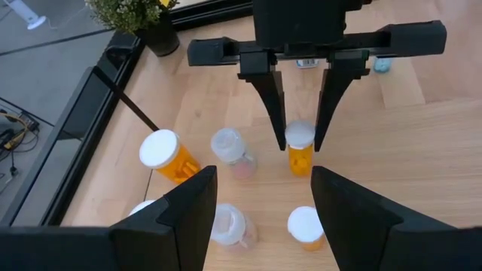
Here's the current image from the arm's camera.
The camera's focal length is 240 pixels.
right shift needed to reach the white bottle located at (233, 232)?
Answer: No
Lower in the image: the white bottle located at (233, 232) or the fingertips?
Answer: The white bottle located at (233, 232) is lower in the image.
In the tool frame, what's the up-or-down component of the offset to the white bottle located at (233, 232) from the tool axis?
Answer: In the gripper's frame, the white bottle located at (233, 232) sits relative to its pointing line, up or down, at 8.4 centimetres down.
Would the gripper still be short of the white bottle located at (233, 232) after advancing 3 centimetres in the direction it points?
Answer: Yes
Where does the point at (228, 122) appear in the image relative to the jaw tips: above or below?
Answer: The point at (228, 122) appears above the jaw tips in the image.
